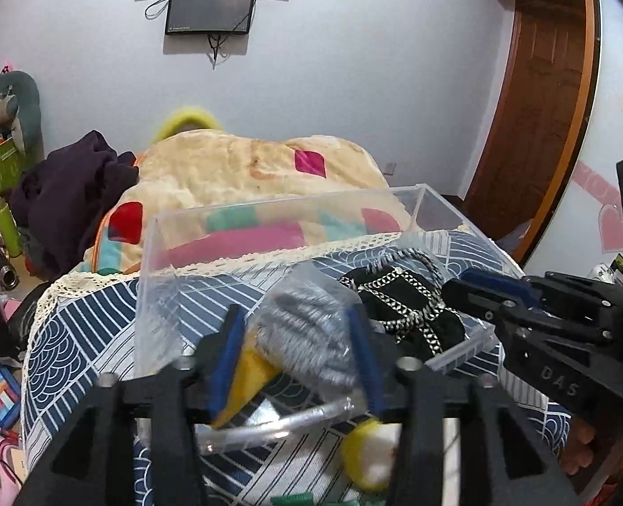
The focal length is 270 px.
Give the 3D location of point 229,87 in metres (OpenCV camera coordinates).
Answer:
(-0.401, -0.828, 1.143)

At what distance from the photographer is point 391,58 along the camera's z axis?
1.265 m

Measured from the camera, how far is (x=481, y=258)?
0.201 m

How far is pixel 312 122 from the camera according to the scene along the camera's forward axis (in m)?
1.417

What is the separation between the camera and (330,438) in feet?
0.478

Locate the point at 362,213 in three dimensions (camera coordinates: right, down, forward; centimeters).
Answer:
(4.9, -3.7, 25.3)

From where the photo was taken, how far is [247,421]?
14.8 cm

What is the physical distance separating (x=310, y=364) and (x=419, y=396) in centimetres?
6.0

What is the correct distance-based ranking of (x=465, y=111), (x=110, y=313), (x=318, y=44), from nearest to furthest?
(x=110, y=313), (x=318, y=44), (x=465, y=111)

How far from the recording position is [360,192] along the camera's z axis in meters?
0.234

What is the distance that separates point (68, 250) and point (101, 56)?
1137mm

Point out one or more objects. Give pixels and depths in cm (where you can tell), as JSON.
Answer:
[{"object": "clear plastic box", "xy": [422, 204]}, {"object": "folded beige blanket", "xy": [253, 169], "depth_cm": 60.5}, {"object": "wooden door", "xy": [538, 102]}]

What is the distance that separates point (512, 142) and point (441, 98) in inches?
26.80

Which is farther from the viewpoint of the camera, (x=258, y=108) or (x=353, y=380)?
(x=258, y=108)

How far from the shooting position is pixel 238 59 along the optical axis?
1058 mm

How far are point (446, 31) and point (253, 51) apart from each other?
1.289 m

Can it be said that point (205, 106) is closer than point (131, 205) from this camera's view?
No

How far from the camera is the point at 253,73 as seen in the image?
1133 millimetres
